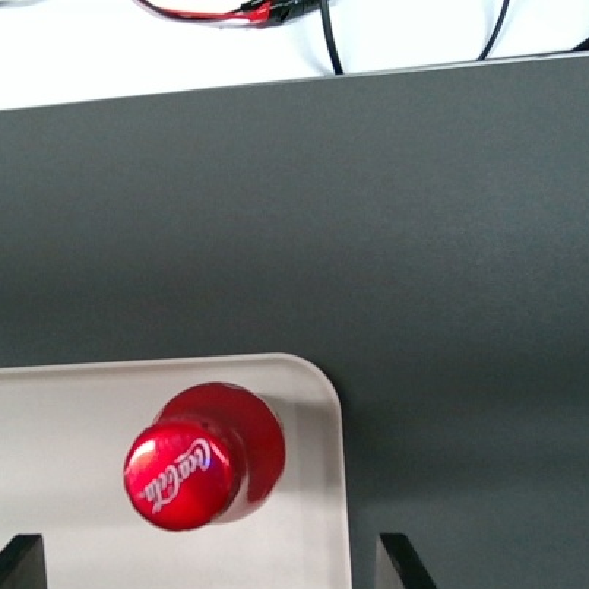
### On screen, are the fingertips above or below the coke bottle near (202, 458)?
below

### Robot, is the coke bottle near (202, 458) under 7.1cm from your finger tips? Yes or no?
yes

